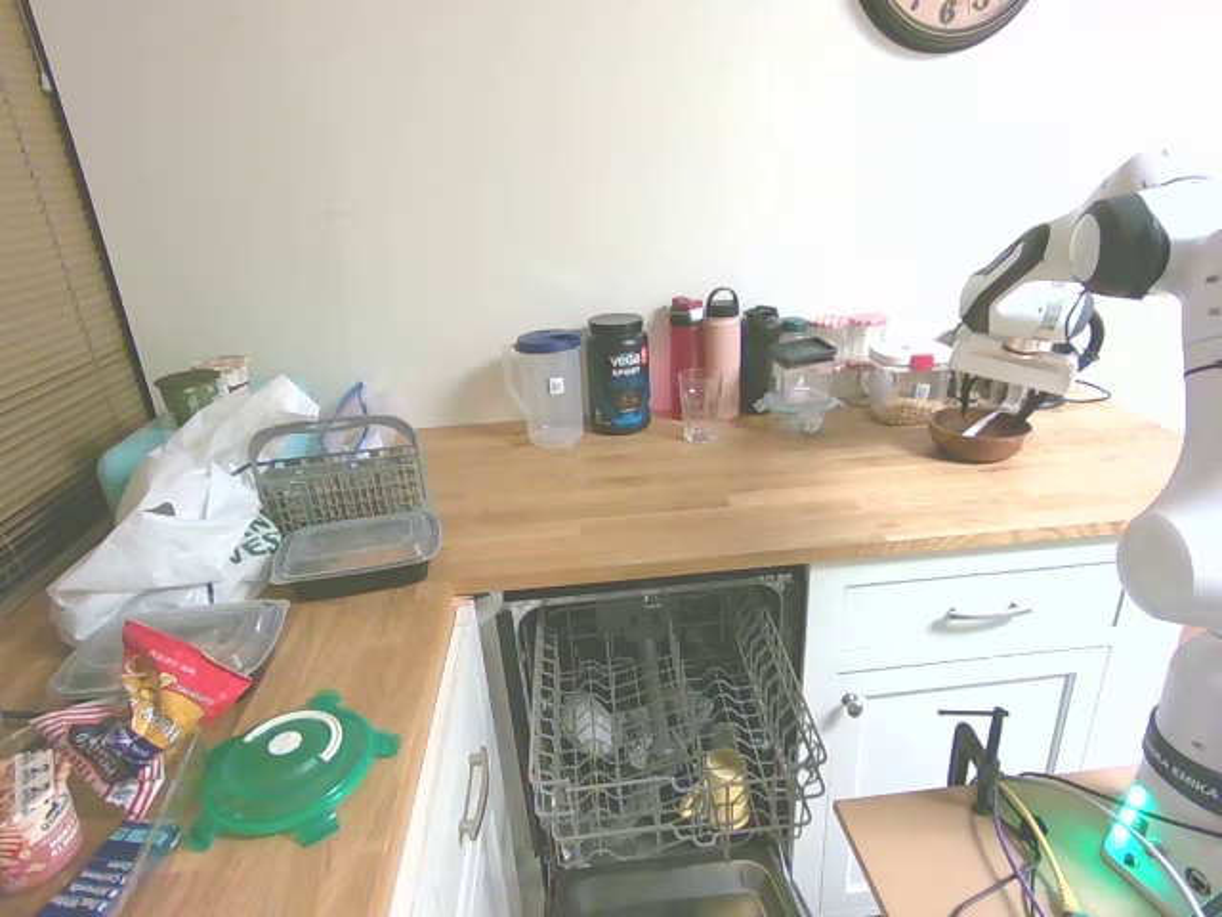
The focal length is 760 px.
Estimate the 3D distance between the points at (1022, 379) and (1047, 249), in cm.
38.4
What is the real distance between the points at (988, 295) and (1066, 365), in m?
0.273
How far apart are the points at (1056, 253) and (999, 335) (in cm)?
21.5
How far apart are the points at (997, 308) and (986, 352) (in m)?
0.205
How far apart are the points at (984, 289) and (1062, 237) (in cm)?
16.0
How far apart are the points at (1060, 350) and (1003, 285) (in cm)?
26.6
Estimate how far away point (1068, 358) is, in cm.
123.7
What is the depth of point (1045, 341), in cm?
114.4
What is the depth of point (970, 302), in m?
1.138
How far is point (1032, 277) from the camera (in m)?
1.003
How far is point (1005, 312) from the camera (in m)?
1.123
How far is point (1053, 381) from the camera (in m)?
1.275
